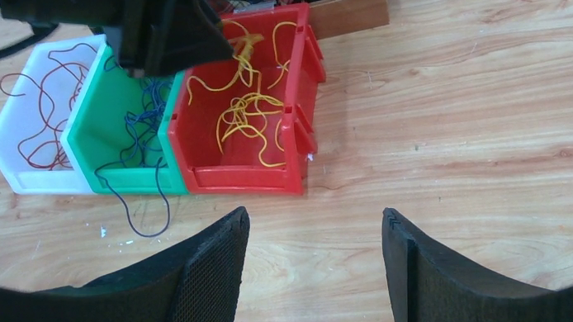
Operator: The green plastic bin at (96, 136) sits on which side of the fingers, left or right?
(a) right (b) left
Robot: b
Operator: In the approach direction, what's the distance between the fingertips and the green plastic bin at (96, 136)?
(a) 9.3 centimeters (b) 18.9 centimeters (c) 38.2 centimeters
Robot: b
Operator: How far does the hand have to reach forward to get level with the red plastic bin at (229, 172)?
(a) 26.5 centimeters (b) 13.0 centimeters
Robot: b
Operator: Gripper needs to go left or right to reach the red plastic bin at (229, 172)?
(a) right (b) left
Robot: b
